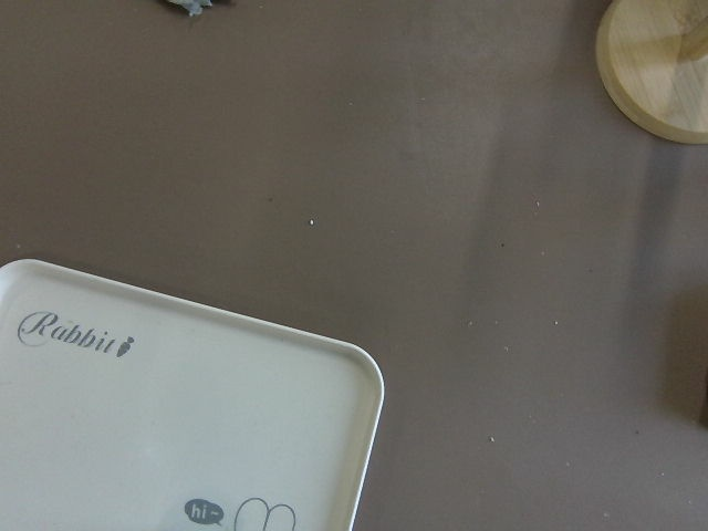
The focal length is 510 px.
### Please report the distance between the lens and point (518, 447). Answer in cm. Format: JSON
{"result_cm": 37.1}

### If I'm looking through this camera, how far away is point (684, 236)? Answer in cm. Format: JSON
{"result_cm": 39.6}

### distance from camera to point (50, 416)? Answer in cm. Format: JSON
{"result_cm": 37.2}

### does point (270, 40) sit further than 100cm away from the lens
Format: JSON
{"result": false}

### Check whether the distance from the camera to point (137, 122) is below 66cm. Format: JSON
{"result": true}

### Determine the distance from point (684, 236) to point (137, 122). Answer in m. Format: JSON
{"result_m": 0.440}

